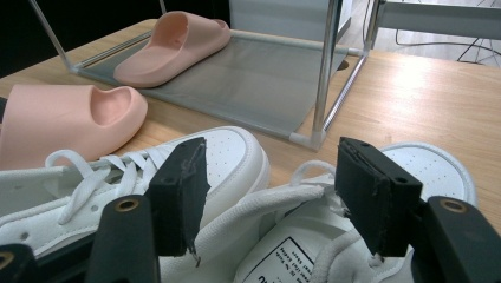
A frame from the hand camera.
What depth would a depth sensor at the camera report for the white sneaker at [51, 226]? -> Somewhere near 131 mm.
What depth would a depth sensor at the camera report for the pink slipper at [190, 37]? -> Somewhere near 438 mm.
Need to know how long the pink slipper at [190, 37] is before moving on. -> Looks like 198 mm.
